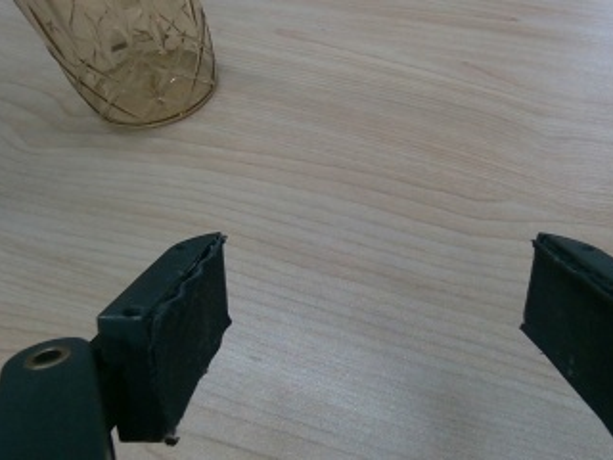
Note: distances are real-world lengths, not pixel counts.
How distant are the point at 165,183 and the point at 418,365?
13.3 cm

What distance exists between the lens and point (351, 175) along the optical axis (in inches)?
7.33

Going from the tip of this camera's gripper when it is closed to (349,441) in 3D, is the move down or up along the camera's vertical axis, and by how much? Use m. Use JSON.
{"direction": "down", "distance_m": 0.058}

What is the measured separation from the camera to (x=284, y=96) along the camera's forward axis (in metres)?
0.222

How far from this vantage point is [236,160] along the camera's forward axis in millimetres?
197

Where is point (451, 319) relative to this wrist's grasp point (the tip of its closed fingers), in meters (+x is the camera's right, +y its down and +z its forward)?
(0.033, 0.025, 0.032)

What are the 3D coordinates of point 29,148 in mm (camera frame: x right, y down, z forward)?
(-135, -40, 214)

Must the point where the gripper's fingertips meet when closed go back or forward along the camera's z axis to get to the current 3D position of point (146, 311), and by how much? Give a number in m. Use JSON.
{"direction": "back", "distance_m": 0.046}

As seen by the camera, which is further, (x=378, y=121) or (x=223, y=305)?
(x=378, y=121)

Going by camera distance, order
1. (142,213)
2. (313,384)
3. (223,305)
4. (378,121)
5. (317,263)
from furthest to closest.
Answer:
(378,121) → (142,213) → (317,263) → (313,384) → (223,305)

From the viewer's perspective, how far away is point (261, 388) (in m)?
0.137

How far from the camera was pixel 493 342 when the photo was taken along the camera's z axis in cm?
13.7

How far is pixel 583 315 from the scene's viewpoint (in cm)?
7.3

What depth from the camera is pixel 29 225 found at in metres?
0.185

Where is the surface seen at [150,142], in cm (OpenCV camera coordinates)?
(-7.5, -4.2, 20.9)

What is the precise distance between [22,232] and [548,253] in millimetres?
196

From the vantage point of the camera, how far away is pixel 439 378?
0.435 feet

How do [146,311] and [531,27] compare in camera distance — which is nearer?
[146,311]

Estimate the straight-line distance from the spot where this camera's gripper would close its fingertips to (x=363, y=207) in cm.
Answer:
6.6

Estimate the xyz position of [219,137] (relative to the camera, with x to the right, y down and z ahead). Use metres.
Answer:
(-0.042, -0.045, 0.207)

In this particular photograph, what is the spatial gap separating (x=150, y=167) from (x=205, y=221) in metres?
0.045

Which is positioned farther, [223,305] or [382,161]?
[382,161]

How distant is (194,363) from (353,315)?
0.078 metres

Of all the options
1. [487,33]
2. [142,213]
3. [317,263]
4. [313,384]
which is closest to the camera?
[313,384]

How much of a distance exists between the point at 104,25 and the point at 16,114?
0.085m

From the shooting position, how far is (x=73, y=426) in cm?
5.2

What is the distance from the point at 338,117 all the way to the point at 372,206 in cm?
5.8
